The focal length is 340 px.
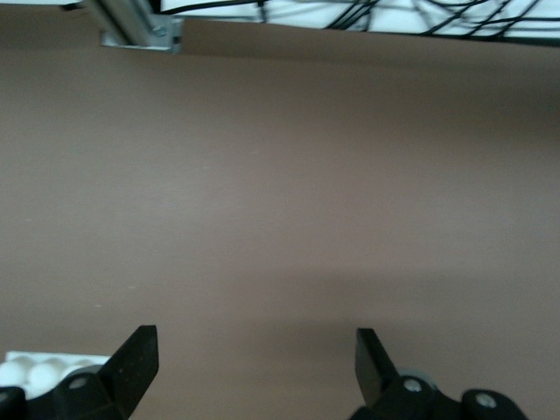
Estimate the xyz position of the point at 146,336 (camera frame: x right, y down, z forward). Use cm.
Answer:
(-5.6, 5.1, 13.8)

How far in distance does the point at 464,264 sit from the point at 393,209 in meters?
0.101

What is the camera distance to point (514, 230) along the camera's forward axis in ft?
1.256

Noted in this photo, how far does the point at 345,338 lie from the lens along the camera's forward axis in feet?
1.205

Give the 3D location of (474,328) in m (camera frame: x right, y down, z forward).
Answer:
(0.213, 0.130, 0.372)

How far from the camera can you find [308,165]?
15.09 inches

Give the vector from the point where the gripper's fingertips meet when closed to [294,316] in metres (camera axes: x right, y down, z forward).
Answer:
(0.024, 0.054, 0.204)

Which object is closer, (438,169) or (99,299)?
(99,299)

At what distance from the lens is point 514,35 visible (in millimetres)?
403

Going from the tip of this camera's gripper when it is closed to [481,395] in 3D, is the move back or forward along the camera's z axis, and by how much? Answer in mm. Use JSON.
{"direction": "back", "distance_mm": 67}

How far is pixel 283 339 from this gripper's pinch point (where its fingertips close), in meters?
0.216

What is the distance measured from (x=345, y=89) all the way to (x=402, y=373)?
324 millimetres

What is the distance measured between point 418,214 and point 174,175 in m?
0.278

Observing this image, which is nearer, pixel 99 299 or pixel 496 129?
pixel 99 299

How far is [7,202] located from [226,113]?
26.0 centimetres

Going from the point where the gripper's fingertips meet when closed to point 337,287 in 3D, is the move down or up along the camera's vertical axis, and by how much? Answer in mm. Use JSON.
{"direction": "down", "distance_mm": 24}

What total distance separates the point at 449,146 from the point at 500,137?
63 millimetres

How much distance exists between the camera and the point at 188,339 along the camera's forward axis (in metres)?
0.362

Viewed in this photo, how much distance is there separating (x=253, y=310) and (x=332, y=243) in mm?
113

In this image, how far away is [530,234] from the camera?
383 mm

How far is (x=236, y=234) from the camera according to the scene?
0.374 meters

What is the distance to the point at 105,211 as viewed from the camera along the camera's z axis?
1.221ft

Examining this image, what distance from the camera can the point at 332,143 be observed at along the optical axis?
0.386 metres

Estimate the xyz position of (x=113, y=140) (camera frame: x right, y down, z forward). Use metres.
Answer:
(-0.190, -0.080, 0.379)
